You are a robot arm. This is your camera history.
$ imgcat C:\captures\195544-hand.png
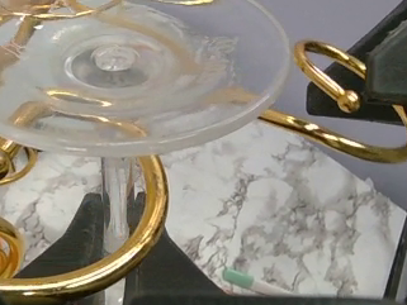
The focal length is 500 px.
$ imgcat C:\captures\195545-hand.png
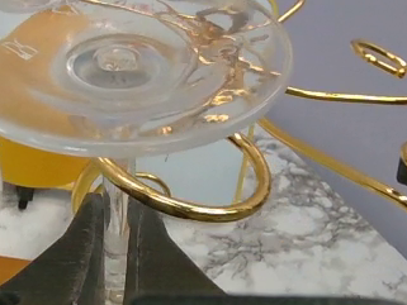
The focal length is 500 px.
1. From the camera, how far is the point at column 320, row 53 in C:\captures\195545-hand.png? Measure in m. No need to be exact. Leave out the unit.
0.85
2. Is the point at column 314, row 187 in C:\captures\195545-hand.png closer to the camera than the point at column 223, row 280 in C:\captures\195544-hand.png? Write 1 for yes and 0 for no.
0
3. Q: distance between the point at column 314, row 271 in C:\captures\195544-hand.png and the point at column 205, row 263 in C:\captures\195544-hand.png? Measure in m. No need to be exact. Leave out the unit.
0.14
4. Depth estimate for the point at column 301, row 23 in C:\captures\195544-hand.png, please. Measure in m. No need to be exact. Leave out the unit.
0.74
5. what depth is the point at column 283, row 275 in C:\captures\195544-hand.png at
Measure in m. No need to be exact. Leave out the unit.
0.56
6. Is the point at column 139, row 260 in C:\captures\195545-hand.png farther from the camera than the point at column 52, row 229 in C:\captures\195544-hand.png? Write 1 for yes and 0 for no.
0
